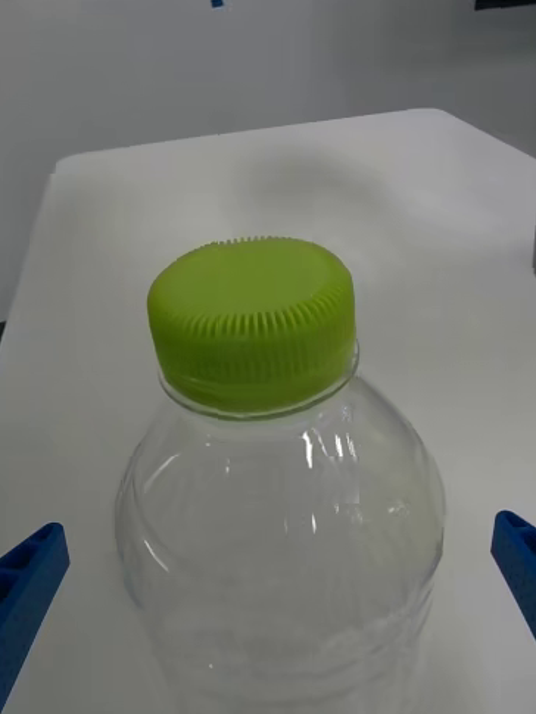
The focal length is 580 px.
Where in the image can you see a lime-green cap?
(251, 317)

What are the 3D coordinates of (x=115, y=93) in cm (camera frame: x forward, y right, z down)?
(156.7, -40.8, -70.8)

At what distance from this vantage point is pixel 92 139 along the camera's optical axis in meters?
1.616

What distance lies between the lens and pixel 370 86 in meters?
1.705

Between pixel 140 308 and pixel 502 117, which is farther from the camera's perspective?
pixel 502 117

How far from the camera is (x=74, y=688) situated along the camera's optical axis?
0.759 ft

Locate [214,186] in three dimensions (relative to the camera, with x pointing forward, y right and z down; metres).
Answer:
(0.711, -0.065, -0.208)

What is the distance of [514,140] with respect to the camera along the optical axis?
6.296 feet

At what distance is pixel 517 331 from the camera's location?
16.44 inches

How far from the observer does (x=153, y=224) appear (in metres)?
0.622

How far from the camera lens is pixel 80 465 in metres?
0.335

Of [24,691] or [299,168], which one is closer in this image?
[24,691]

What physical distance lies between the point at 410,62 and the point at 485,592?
1764mm

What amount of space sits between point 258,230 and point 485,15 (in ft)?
4.980

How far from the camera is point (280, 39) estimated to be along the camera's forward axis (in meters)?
1.584

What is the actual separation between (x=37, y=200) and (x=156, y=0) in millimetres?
625

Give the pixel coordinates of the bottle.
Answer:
[280,554]

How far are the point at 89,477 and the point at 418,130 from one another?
72.4cm

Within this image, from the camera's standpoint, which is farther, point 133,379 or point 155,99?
point 155,99
